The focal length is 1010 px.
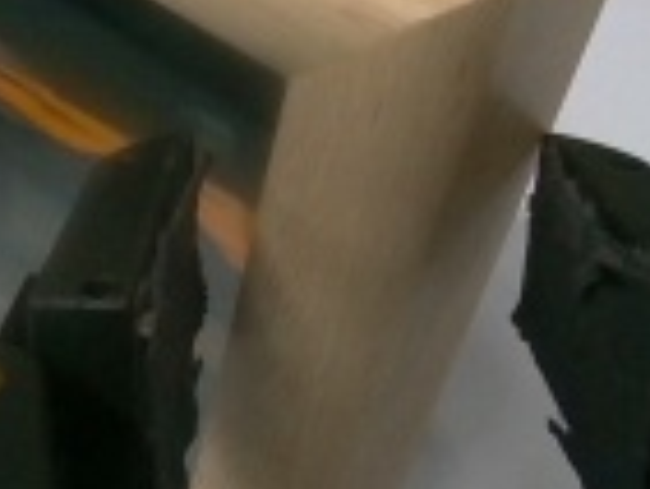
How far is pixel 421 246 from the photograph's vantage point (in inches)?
3.29

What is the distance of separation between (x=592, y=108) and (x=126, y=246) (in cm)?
17.4

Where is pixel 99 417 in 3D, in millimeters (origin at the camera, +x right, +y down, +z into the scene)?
(-16, 12, 70)

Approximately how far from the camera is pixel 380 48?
74 mm

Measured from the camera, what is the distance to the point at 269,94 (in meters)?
0.091

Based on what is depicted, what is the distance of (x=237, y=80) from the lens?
94 mm

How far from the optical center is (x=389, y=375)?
0.306 ft

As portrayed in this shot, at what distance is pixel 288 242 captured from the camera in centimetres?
8.7

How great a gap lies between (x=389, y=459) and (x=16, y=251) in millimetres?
70

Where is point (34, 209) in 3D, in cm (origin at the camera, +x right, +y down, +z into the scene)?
(-4.1, -0.5, 14.0)

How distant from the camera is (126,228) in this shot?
0.252 ft

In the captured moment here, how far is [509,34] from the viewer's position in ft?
0.244

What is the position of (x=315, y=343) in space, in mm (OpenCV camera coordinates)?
(-1, 9, 90)

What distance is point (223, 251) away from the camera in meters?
0.102
